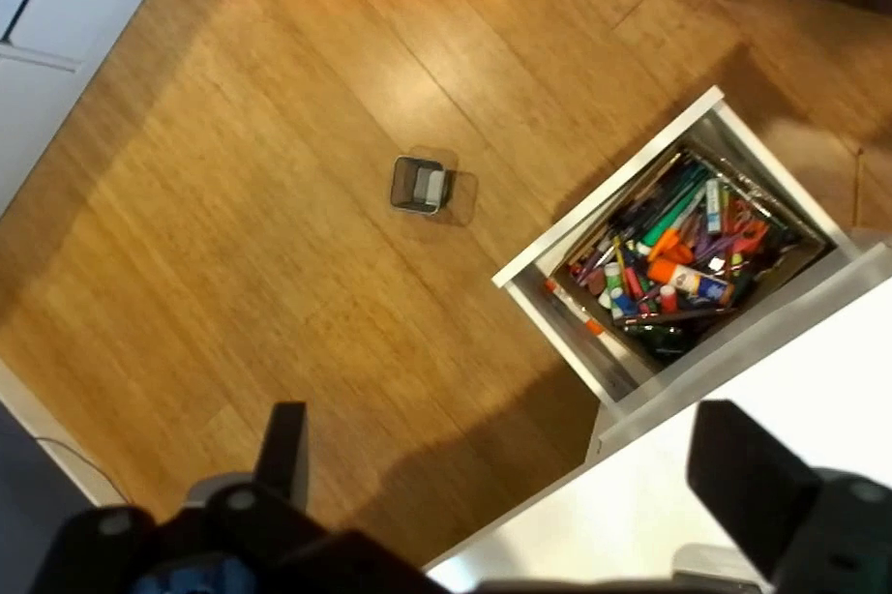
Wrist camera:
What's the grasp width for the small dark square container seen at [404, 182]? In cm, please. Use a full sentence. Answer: To fit around the small dark square container seen at [404, 182], the fingers should spread 11.1 centimetres.
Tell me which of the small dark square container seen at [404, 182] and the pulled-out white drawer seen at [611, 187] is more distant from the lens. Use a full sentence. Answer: Of the small dark square container seen at [404, 182] and the pulled-out white drawer seen at [611, 187], the one sitting further away is the small dark square container.
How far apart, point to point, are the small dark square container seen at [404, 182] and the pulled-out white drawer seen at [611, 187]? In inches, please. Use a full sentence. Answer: From the small dark square container seen at [404, 182] to the pulled-out white drawer seen at [611, 187] it is 22.8 inches.
